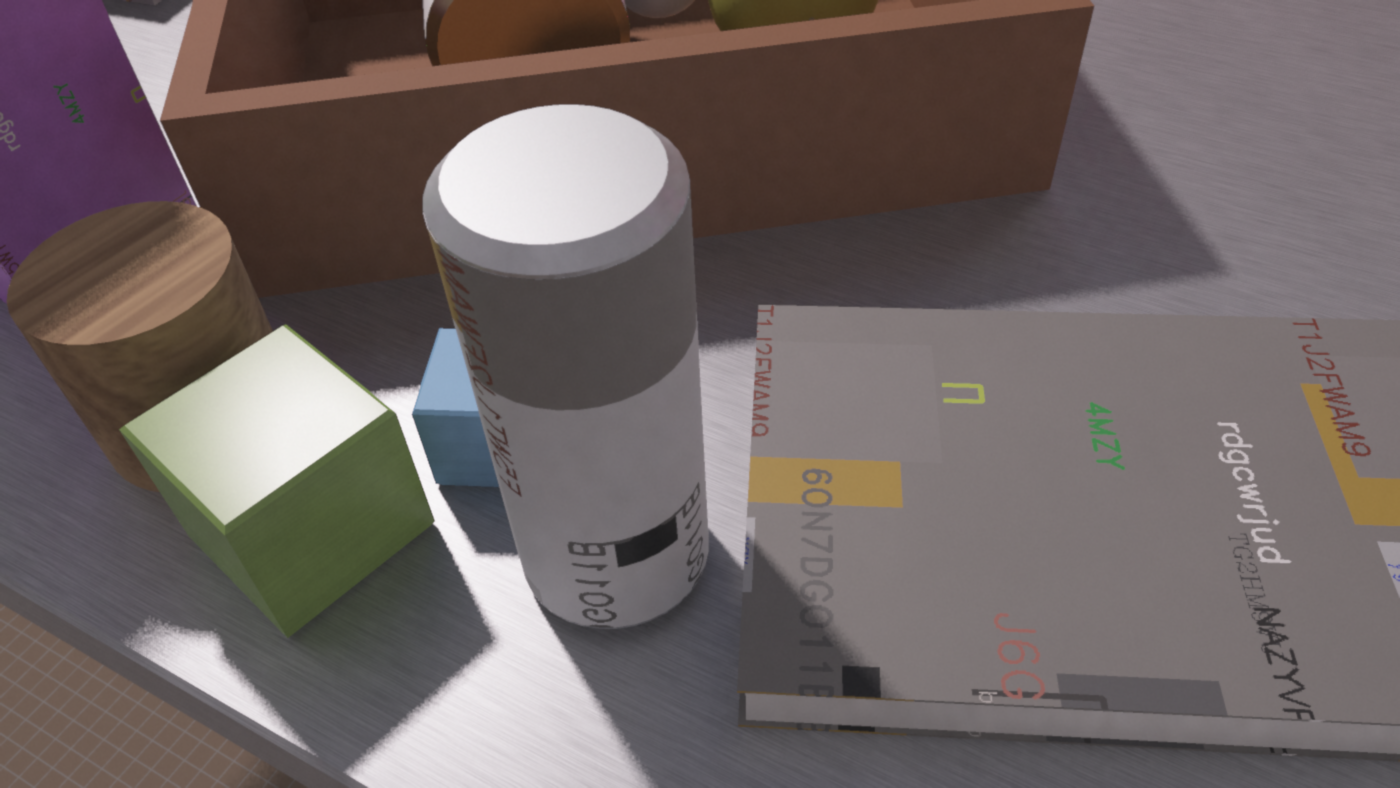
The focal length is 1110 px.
sensor-to-book located at [1075, 529] distance: 295mm.
nearer the camera, the can located at [582, 351] or point [619, 592]: The can located at [582, 351].
camera-nearest of point [19, 140] and point [1357, 541]: Point [1357, 541].
